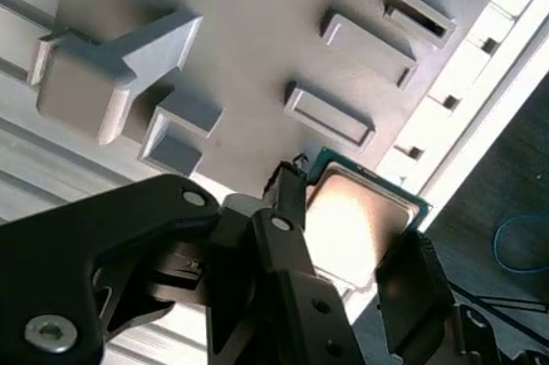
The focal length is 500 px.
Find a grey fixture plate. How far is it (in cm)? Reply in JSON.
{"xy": [264, 8], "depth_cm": 28.8}
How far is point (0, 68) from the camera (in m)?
0.315
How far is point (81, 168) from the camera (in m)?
0.351
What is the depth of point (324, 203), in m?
0.143
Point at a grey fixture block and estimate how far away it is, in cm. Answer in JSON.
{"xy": [343, 33], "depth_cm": 28.4}
